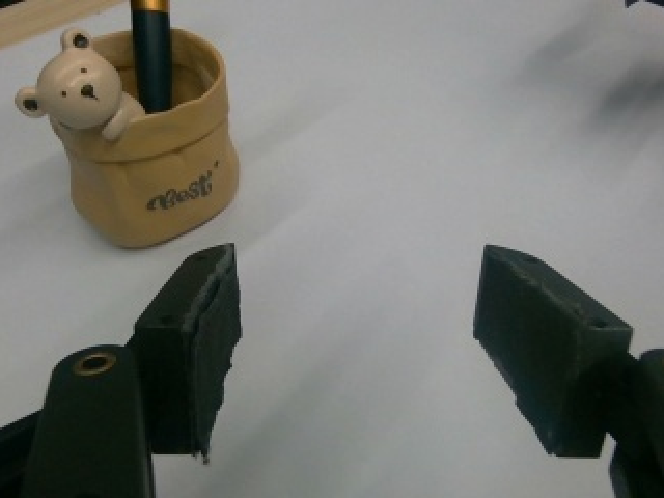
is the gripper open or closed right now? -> Open, nothing between the jaws
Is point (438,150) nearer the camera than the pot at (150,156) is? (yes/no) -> no
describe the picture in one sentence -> A robot gripper's two dark jaws are over a pale surface, with a tan bear-decorated holder containing a dark stick-like item at the upper left.
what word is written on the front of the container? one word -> Best
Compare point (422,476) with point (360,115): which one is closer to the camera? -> point (422,476)
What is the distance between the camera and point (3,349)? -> about 7.7 in
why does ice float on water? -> Water expands as it freezes, so ice is less dense than liquid water.
